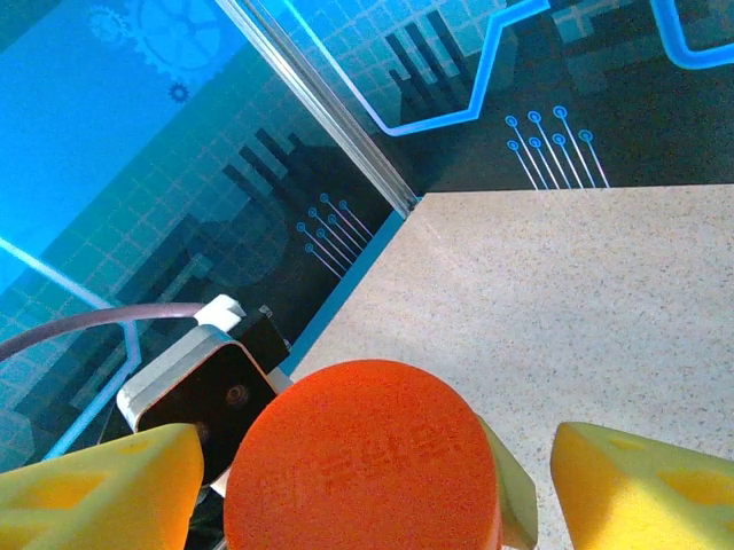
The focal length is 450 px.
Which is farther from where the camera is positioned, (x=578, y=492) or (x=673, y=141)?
(x=673, y=141)

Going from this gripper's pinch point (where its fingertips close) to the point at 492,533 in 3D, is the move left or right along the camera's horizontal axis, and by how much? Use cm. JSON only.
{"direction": "right", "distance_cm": 1.8}

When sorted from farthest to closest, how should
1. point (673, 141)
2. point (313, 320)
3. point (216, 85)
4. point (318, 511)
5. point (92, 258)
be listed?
1. point (313, 320)
2. point (216, 85)
3. point (92, 258)
4. point (673, 141)
5. point (318, 511)

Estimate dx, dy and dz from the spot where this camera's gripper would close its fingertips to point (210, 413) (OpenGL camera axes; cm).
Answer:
(-5.5, -1.0, -5.7)

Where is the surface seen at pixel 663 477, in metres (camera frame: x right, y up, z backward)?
(0.045, -0.031, -0.068)

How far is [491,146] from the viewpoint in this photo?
66.7 centimetres

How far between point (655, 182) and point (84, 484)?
62.4cm

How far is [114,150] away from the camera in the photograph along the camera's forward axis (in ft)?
2.178

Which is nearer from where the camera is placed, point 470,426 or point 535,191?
point 470,426

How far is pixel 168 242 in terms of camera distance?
71.9cm

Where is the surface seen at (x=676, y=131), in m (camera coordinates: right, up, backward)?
(0.324, 0.156, -0.467)

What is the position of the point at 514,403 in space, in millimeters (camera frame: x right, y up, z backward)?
(155, -132, -475)

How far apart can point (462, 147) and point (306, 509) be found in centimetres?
70.3

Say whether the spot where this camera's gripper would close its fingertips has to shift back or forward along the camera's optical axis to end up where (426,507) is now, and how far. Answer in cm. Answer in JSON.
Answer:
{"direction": "back", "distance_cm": 2.1}

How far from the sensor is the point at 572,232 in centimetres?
57.7

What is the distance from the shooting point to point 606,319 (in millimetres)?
469

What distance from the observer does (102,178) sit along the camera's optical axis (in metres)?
0.660

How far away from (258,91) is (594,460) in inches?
31.84

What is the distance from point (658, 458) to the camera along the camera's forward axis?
0.238 ft

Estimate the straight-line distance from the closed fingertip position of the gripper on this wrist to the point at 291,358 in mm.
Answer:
763

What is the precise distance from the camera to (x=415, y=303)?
2.268 ft

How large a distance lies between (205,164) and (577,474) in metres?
0.756

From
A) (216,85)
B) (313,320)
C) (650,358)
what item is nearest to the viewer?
(650,358)

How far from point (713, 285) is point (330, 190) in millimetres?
625

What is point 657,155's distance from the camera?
1.652ft

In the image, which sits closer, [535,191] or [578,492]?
[578,492]

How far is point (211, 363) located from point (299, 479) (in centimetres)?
7.9
